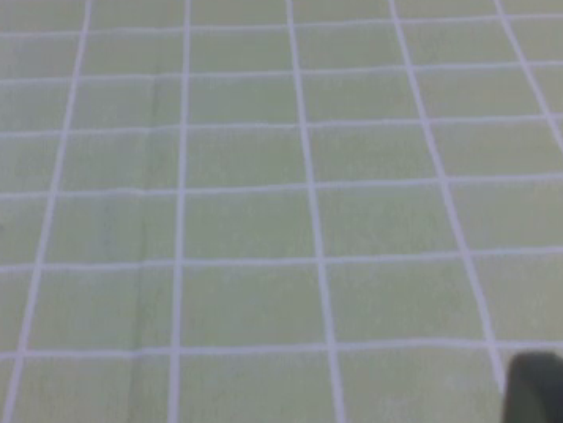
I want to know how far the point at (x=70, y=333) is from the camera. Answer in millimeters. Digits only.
288

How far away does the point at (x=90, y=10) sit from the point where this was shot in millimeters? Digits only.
440

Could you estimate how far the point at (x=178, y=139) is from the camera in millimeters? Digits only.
366

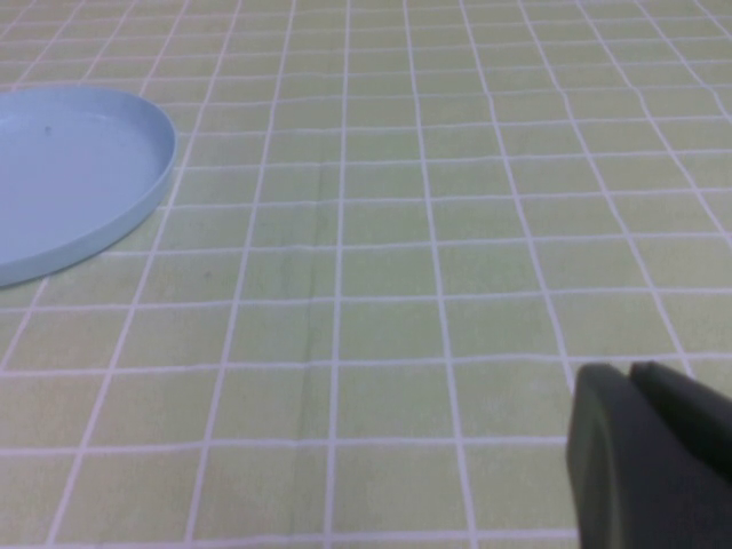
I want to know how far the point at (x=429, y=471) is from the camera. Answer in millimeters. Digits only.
249

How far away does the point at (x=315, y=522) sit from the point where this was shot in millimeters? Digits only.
235

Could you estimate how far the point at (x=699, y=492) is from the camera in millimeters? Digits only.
78

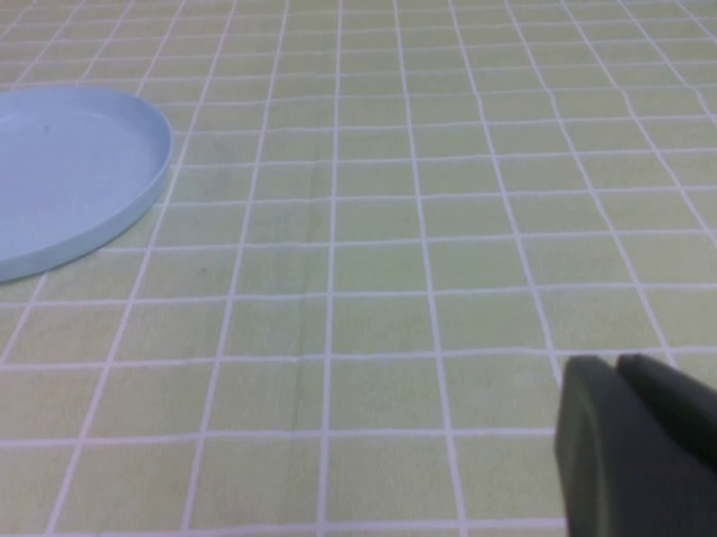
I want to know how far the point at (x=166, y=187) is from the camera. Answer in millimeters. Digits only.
385

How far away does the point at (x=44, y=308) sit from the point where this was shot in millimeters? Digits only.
314

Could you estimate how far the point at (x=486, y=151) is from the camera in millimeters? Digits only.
406

